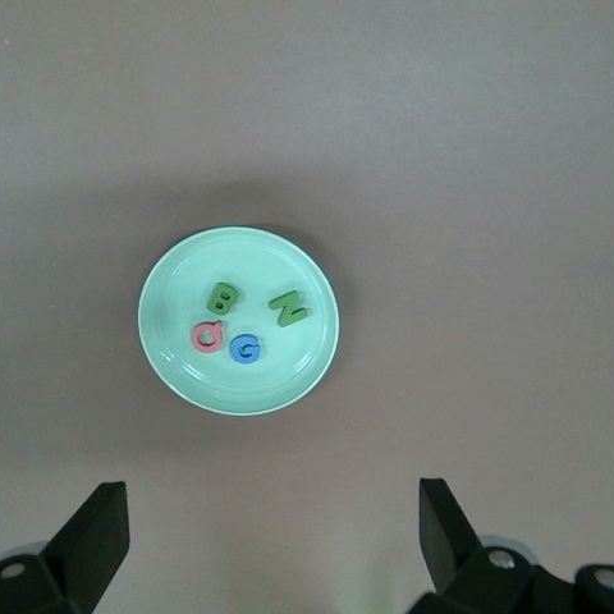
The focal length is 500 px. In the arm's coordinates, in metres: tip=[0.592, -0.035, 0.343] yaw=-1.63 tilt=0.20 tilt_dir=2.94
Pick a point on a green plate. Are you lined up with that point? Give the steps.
Green plate: pixel (291, 333)
Going straight down, the gripper lands at: (300, 264)
Gap right in the image: about -0.012 m
Gap up in the image: about -0.074 m
Image right, in the arm's axes = (cos(yaw), sin(yaw)) = (cos(-1.63), sin(-1.63)) = (-0.059, -0.998)
Image up, in the arm's axes = (-sin(yaw), cos(yaw)) = (0.998, -0.059)
Move = gap right * image right + gap up * image up = -0.012 * (-0.059, -0.998) + (-0.074) * (0.998, -0.059) = (-0.073, 0.016) m
Goal = tip + move = (0.592, -0.035) + (-0.073, 0.016) = (0.519, -0.019) m
Distance to move = sqrt((-0.073)^2 + 0.016^2) = 0.075 m
Lined up (within 0.02 m)? 0.075 >= 0.02, so no
